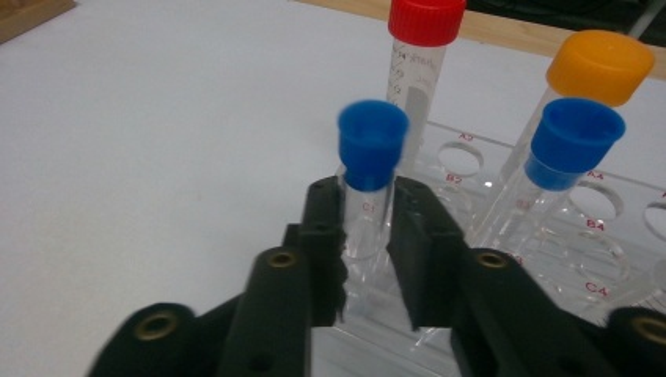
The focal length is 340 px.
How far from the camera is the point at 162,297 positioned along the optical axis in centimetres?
17.2

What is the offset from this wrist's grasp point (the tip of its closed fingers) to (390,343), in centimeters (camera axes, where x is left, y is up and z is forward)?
(-1.8, -6.3, 4.5)

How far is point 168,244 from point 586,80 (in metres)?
0.196

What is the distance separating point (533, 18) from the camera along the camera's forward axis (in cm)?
150.5

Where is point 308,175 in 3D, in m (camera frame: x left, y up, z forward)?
(0.015, 0.009, 0.218)

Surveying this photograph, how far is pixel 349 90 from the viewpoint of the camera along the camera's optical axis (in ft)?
0.881

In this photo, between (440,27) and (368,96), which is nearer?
(440,27)

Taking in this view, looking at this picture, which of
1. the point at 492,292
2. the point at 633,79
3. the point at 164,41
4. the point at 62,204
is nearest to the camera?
the point at 492,292

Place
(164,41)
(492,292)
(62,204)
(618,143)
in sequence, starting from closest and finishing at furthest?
(492,292) → (62,204) → (618,143) → (164,41)

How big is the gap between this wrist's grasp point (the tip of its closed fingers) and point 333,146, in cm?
12.6

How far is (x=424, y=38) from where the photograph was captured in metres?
0.096

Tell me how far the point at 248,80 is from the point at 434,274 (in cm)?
24.6

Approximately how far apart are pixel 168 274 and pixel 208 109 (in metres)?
0.130

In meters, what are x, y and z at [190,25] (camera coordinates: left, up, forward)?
(0.137, 0.159, 0.329)

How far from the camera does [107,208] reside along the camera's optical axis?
204mm

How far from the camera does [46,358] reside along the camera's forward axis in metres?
0.156

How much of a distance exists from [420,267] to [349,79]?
8.94 inches

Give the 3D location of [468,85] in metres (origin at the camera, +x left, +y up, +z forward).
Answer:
(-0.109, 0.082, 0.270)

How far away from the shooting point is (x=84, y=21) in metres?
0.336

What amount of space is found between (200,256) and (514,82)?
265mm

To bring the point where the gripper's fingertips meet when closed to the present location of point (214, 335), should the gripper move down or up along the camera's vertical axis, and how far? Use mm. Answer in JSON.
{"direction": "down", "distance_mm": 19}

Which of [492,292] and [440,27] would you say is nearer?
[492,292]

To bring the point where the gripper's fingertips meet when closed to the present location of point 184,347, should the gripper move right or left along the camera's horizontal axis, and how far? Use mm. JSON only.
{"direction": "left", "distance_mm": 33}

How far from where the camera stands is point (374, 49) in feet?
0.988

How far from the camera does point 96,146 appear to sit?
23.4cm

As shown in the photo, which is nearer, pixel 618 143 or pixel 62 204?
pixel 62 204

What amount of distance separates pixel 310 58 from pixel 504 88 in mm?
161
